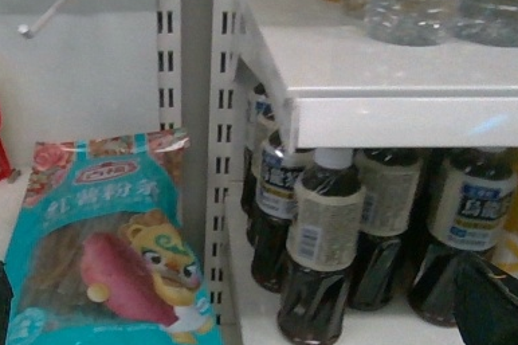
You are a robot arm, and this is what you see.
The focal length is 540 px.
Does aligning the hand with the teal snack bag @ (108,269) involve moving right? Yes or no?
No.

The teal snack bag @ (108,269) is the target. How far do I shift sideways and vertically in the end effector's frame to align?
Shift 0.070 m left and 0.252 m down.

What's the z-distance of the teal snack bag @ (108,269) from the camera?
It's roughly 0.480 m from the lens.

